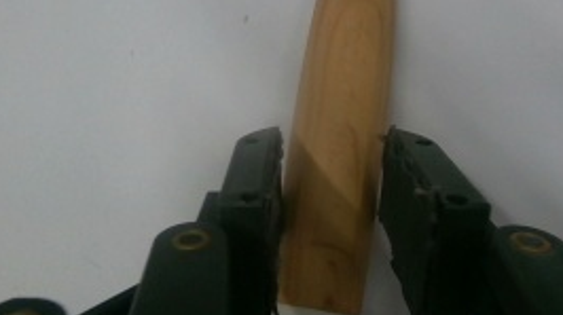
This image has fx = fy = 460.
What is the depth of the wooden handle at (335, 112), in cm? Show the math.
True size: about 1.9 cm
Endpoints: (297, 107), (386, 119)
Apparent size = sqrt((386 - 297)^2 + (119 - 107)^2) = 90 px
Depth = focal length * true size / apparent size = 460 * 1.9 / 90 = 9.7 cm
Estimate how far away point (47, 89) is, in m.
0.137
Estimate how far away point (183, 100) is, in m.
0.133
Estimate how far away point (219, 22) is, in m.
0.139
